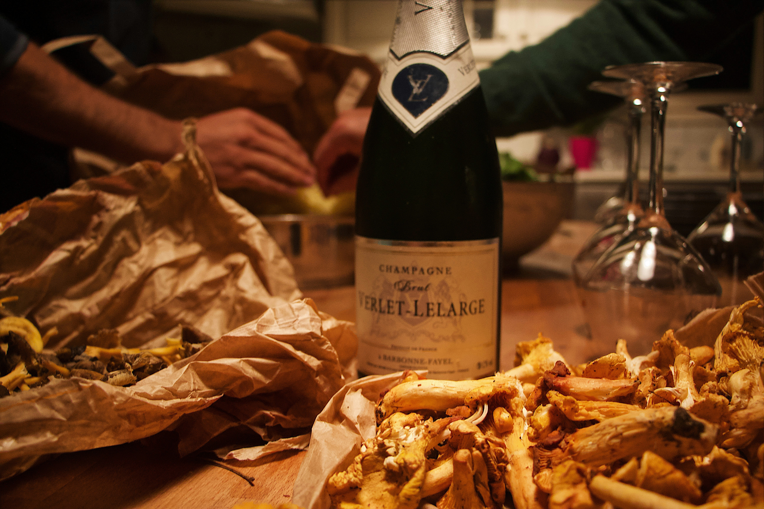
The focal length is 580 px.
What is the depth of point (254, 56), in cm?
58.2
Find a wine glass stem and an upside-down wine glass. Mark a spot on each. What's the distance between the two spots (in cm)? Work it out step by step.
Wine glass stem: at (658, 148), depth ≈ 37.8 cm
Upside-down wine glass: at (651, 247), depth ≈ 39.7 cm
Offset in the image plane ≈ 6.5 cm
Depth offset = 39.7 − 37.8 = 1.9 cm
Total distance = √(offset in the image plane² + depth offset²) = √(6.5² + 1.9²) = 6.8 cm
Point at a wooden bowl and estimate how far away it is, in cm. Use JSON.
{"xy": [532, 216], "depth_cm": 66.2}
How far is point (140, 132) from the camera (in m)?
0.566
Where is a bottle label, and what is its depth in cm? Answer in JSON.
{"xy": [427, 306], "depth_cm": 34.1}
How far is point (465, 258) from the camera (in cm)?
34.4
